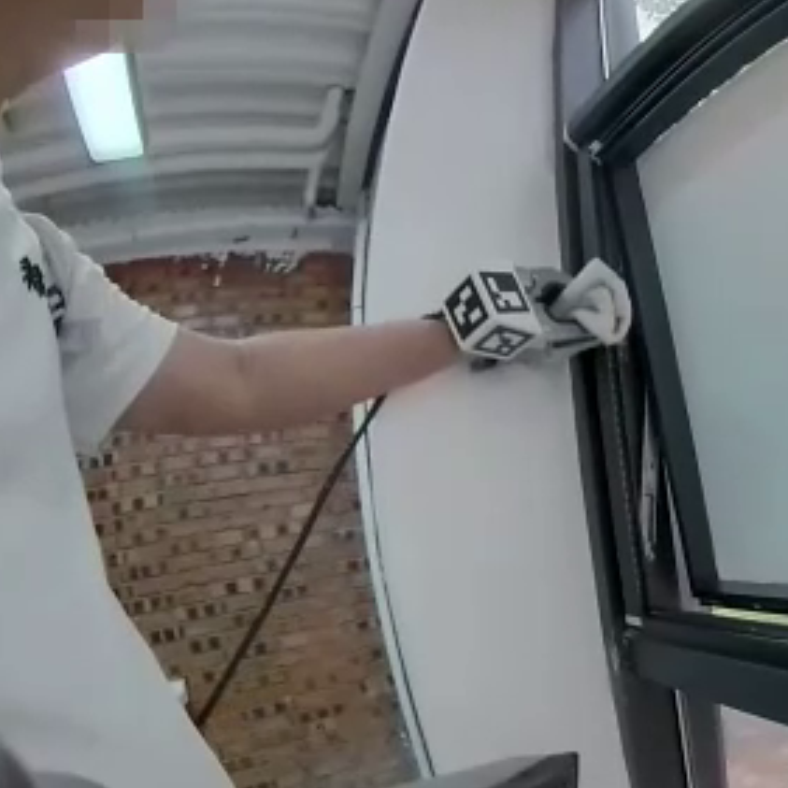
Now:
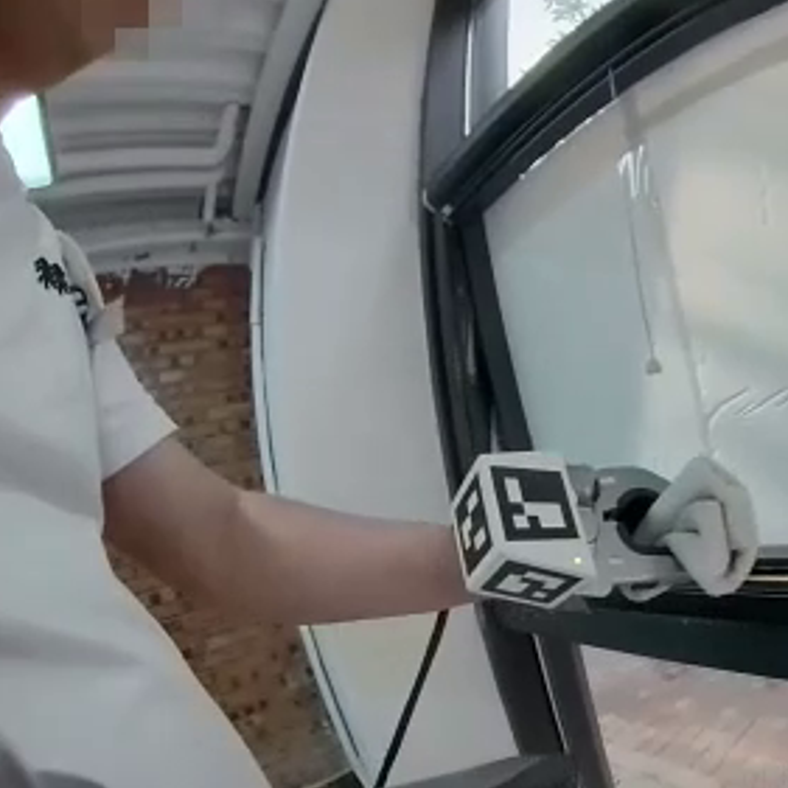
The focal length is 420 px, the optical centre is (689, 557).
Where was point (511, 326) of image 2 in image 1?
[673, 288]
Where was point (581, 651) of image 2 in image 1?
[724, 715]
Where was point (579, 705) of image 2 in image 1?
[715, 770]
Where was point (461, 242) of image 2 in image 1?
[610, 186]
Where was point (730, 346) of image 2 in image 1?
out of view
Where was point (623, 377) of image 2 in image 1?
out of view
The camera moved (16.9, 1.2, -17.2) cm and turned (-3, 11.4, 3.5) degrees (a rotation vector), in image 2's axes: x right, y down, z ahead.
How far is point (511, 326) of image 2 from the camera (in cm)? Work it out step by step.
Match in image 1: (673, 288)
Lens distortion: too large to triangulate
Depth ≈ 67.3 cm
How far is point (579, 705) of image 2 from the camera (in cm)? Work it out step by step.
Match in image 1: (715, 770)
Lens distortion: too large to triangulate
Depth ≈ 88.0 cm
